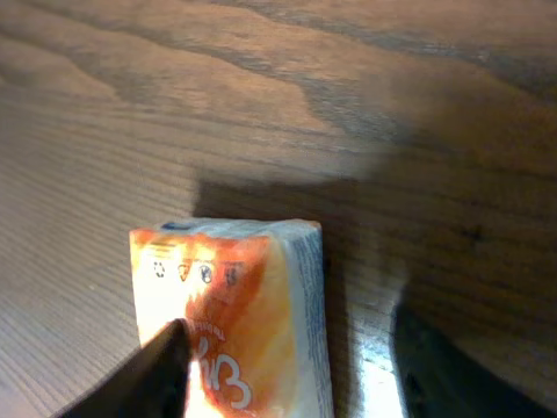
[INFO] d(point x=273, y=52, point x=393, y=81) (cm): 4
[INFO] 3D dist point x=318, y=283 to point x=548, y=328 (cm): 5
[INFO] point x=461, y=215 depth value (cm): 9
[INFO] point x=81, y=386 distance from lens (cm): 19
